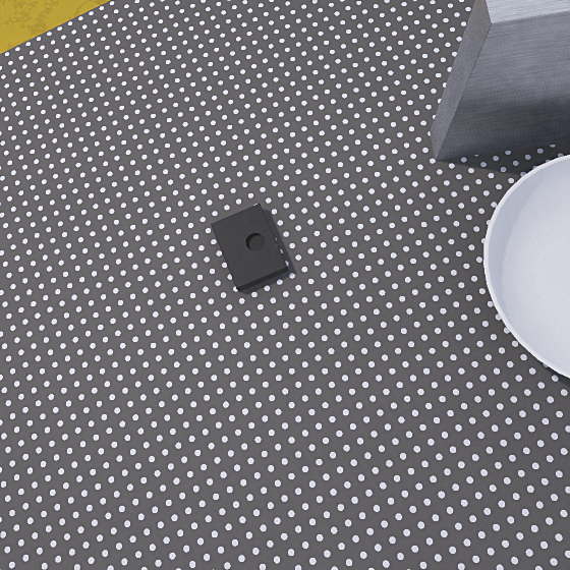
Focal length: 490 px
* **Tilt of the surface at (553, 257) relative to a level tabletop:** 0 deg
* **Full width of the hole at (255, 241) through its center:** 16 millimeters
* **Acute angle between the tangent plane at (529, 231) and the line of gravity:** 57 deg
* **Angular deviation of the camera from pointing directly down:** 15 deg
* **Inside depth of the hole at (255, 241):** 4 millimeters
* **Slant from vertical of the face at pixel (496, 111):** 0 deg
